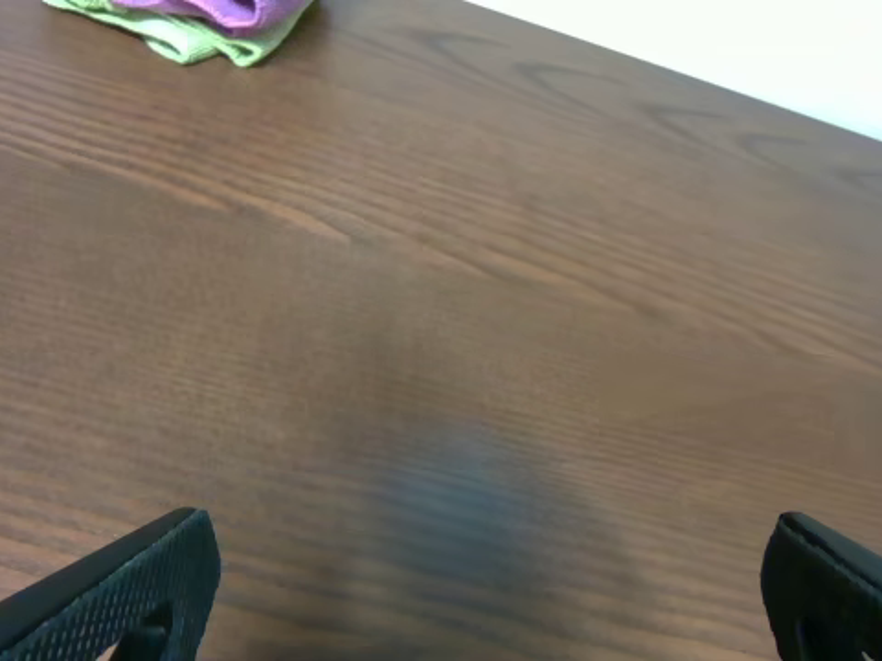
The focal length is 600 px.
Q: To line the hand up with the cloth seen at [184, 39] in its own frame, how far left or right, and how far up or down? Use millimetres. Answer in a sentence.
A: In the tool frame, pointing the fingers straight at the cloth seen at [184, 39] calls for a shift of 181mm to the left and 74mm up.
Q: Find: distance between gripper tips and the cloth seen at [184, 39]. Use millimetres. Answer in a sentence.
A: Right now, the cloth seen at [184, 39] is 378mm from the gripper tips.
